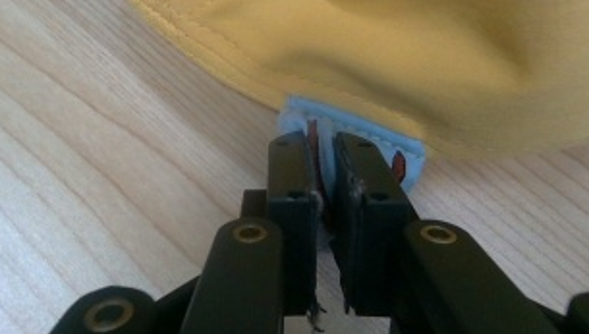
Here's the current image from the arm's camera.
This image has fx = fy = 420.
Query: Determine the distance from point <161, 271> to point <555, 251>. Report lengths in millimeters. Leave out the unit.
Result: 116
Query: Is point <555, 251> nearer the camera than point <421, 288>, or is it the reverse?
Result: point <421, 288>
Query: What's the distance to point <365, 265> from the camera position, in millimeters? Leave out the unit.
Result: 80
